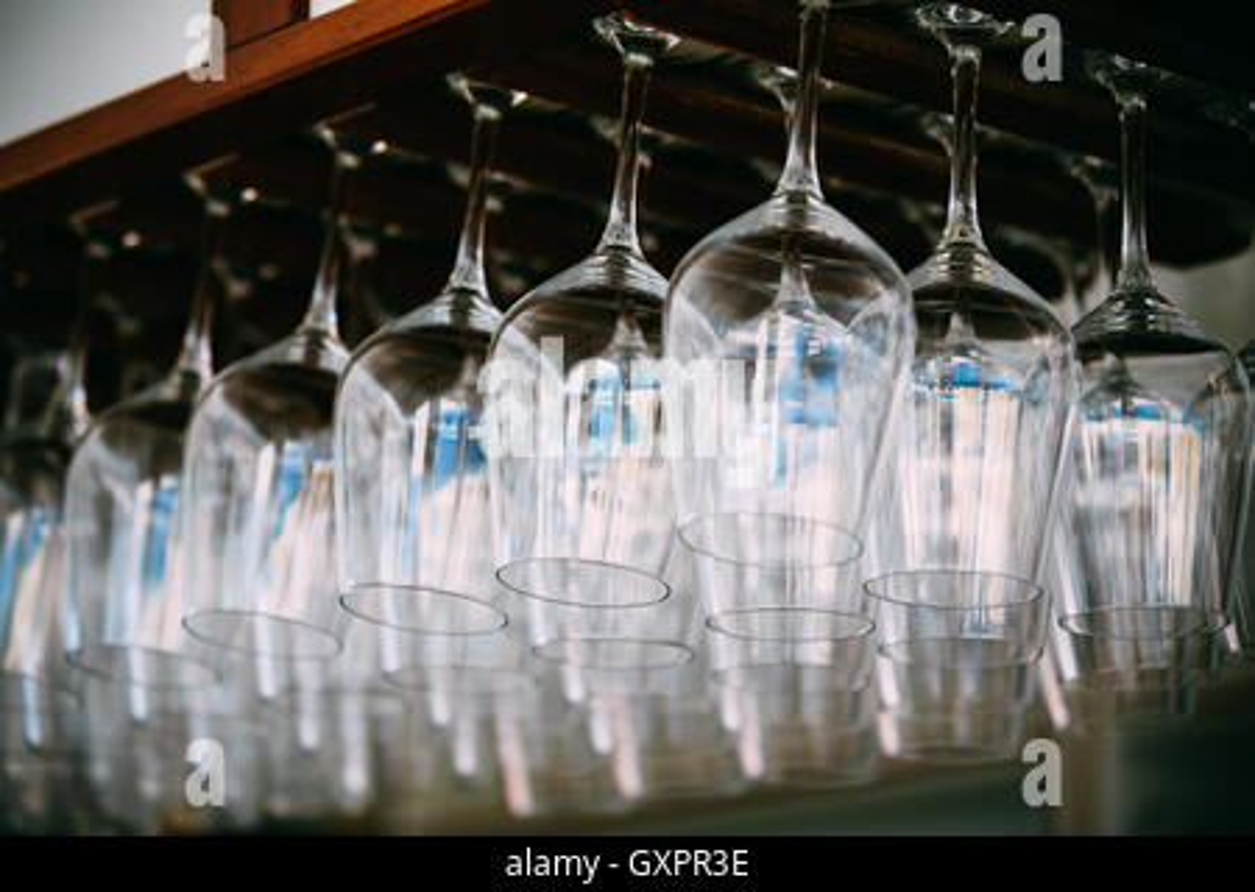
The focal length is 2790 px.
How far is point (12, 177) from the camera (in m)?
1.41
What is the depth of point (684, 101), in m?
1.19
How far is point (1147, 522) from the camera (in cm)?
100.2
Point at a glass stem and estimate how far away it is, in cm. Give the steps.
Position in the image: (963, 149)
Edges: (963, 241), (966, 45)
Apparent span = √((966 − 963)² + (241 − 45)²) = 196 px
Physical span ≈ 7.5 cm
Distance = focal length × physical span / apparent span = 2790 × 7.5 / 196 = 106.8 cm
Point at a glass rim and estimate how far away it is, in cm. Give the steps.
Position in the image: (768, 564)
Edges: (676, 533), (863, 550)
Apparent span = √((863 − 676)² + (550 − 533)²) = 188 px
Physical span ≈ 6.5 cm
Distance = focal length × physical span / apparent span = 2790 × 6.5 / 188 = 96.5 cm
